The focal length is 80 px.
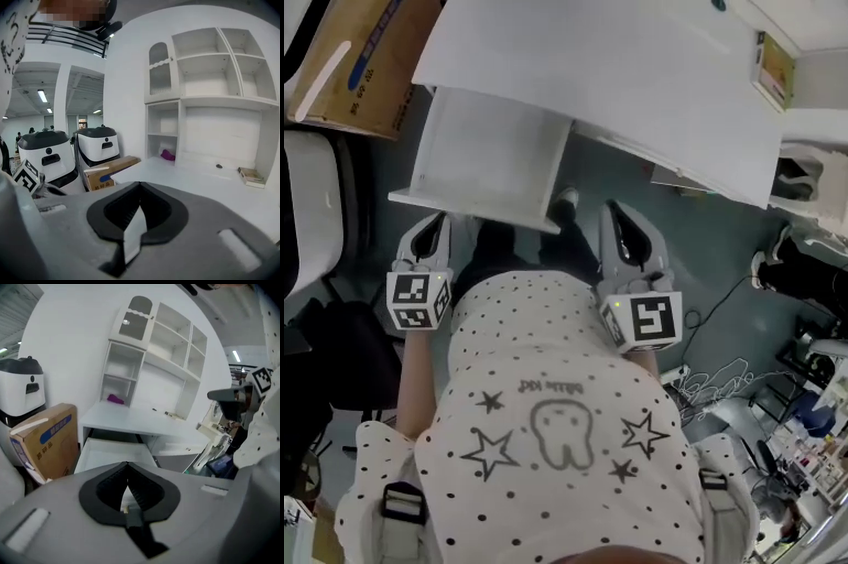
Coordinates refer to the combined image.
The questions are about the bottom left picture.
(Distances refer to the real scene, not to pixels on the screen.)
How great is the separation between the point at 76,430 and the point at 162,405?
1.066 metres

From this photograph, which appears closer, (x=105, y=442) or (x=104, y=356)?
(x=105, y=442)

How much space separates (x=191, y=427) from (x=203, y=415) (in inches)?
35.13

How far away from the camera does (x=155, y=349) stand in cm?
70.9

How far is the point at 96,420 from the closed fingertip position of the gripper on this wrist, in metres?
0.284

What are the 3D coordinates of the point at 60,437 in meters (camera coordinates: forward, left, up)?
(0.442, 0.585, -0.105)

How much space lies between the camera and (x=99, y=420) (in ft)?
1.092

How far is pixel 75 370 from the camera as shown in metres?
0.558

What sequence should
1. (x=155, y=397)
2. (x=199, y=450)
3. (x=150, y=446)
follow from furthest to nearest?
(x=155, y=397) > (x=199, y=450) > (x=150, y=446)

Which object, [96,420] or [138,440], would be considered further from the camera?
[138,440]

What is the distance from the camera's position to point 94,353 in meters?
0.553

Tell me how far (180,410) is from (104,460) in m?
1.032

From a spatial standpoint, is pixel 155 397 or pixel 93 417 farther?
pixel 155 397

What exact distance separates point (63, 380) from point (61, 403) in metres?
0.248

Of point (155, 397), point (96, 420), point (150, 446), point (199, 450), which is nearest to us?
point (96, 420)

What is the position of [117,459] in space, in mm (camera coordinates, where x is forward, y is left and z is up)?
(414, 119, -193)

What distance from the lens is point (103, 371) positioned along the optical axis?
0.488m

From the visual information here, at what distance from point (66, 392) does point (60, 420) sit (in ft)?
1.334

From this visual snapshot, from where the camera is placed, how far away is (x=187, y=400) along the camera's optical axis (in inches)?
36.85

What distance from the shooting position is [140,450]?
49.0 centimetres

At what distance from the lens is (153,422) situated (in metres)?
0.551

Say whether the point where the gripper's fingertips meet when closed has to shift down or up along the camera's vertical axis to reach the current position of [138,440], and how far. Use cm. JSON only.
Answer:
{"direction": "down", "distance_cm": 7.9}

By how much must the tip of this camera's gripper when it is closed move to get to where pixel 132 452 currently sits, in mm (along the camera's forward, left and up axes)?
(371, 33, -122)

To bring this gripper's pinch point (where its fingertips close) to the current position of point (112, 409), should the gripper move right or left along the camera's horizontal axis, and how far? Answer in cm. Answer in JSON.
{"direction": "left", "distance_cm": 17.4}

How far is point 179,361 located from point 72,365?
106.8 centimetres

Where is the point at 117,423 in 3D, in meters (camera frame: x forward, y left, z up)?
(0.374, 0.103, 0.004)

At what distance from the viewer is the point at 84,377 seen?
62.0 centimetres
